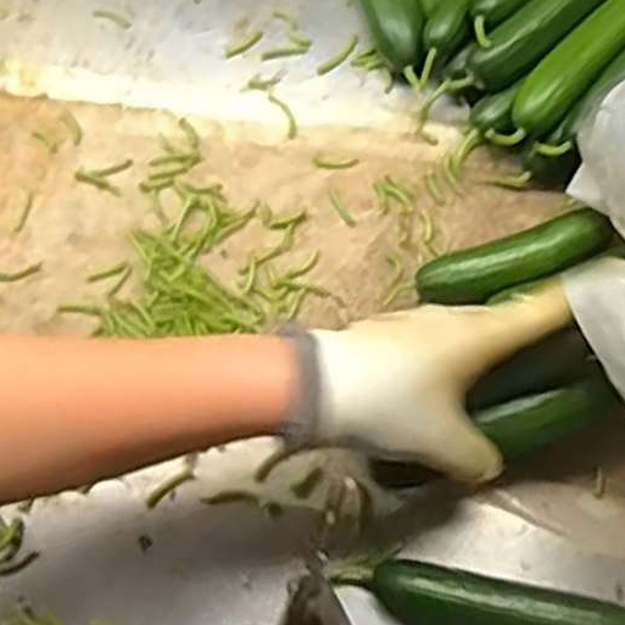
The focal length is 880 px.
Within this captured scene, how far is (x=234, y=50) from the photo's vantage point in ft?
1.877

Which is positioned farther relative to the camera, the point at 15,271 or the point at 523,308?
the point at 15,271

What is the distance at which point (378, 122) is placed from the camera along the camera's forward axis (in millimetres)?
546

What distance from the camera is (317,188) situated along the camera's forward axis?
0.533 metres

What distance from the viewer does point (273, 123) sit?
55.0cm

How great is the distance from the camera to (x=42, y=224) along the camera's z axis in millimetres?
538

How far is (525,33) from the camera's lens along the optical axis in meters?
0.500

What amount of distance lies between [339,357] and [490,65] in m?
0.224

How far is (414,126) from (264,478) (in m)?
0.230

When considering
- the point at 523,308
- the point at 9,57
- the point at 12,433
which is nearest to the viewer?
the point at 12,433

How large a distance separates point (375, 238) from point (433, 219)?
37 mm

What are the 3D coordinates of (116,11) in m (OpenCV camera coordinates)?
(-0.134, -0.205, 0.586)

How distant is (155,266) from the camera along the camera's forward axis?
0.514 meters

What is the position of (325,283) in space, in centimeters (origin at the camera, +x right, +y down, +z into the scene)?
(0.8, -1.8, 51.4)

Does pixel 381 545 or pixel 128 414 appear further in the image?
pixel 381 545

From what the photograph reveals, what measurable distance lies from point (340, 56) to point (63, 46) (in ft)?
0.608

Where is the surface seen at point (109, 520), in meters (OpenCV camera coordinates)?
(-0.105, 0.107, 0.481)

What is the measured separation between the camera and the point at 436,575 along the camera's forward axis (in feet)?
1.442

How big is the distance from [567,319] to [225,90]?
277mm

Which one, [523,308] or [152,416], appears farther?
[523,308]

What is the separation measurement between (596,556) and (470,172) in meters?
0.226

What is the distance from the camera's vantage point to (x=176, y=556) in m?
0.476

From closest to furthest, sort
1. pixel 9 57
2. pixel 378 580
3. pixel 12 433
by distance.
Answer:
pixel 12 433, pixel 378 580, pixel 9 57
